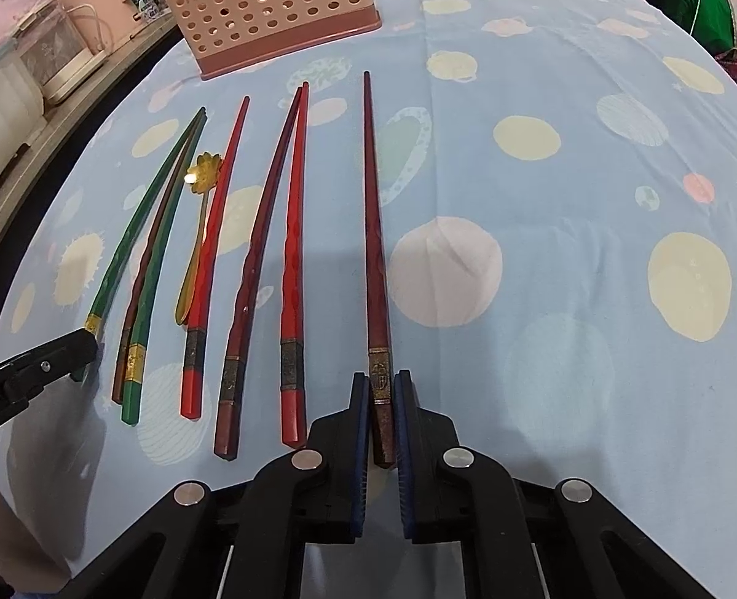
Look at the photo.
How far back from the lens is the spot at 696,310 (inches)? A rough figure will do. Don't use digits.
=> four inches
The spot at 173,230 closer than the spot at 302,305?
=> no
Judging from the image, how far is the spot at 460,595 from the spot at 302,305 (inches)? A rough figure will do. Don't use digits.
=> five inches
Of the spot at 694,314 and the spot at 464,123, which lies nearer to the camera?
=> the spot at 694,314
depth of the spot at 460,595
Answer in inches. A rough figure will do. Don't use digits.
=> three inches
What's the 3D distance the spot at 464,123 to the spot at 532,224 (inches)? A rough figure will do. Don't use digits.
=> three inches
